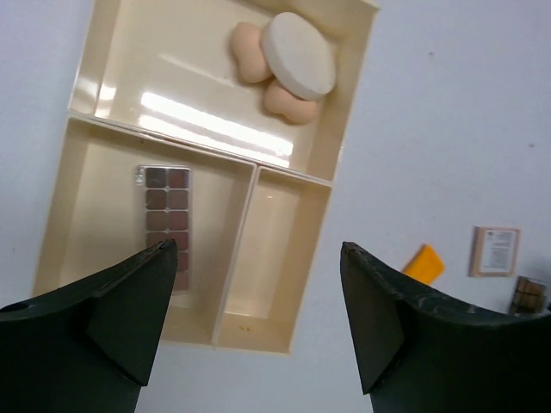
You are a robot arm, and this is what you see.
Query: Please estimate how far the point at [101, 45] lies from the point at [250, 138].
Options: 0.090m | 0.156m
Result: 0.156m
Query: How much is the distance from the point at [35, 349] to the point at [312, 275]?
Options: 0.350m | 0.673m
Result: 0.350m
Query: between the point at [101, 45] and the point at [424, 190] which is further from camera
Options: the point at [424, 190] | the point at [101, 45]
Result: the point at [424, 190]
Query: Say the depth of the point at [312, 275].
Options: 0.702m | 1.248m | 0.395m
Result: 0.395m
Query: Which of these is closer to the viewer: the point at [35, 349] or the point at [525, 29]?
Options: the point at [35, 349] | the point at [525, 29]
Result: the point at [35, 349]
Query: The point at [155, 267] and the point at [250, 138]: which one is nearer to the camera?
Options: the point at [155, 267] | the point at [250, 138]
Result: the point at [155, 267]
Query: Compute the norm of the vector from the point at [155, 267] to the point at [525, 29].
Options: 0.556m | 0.397m
Result: 0.556m
